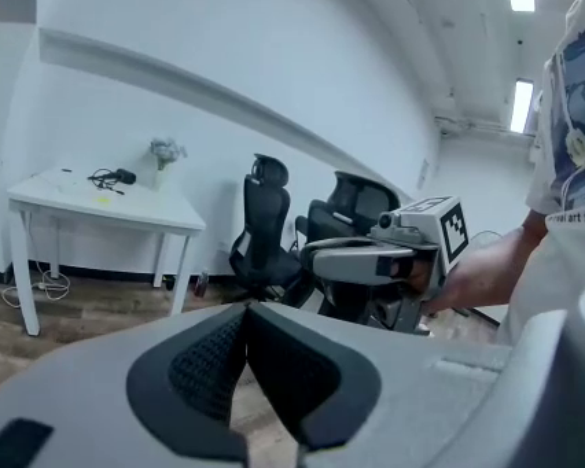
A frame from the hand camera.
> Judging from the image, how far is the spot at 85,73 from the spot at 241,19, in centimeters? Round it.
~106 centimeters
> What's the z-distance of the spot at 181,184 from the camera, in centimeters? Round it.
~126 centimeters
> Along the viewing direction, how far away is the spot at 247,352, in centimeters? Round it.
~11 centimeters
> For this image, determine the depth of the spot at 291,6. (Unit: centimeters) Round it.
~103 centimeters
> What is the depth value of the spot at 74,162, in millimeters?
~755 millimeters
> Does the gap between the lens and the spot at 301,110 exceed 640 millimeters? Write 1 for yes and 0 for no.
1
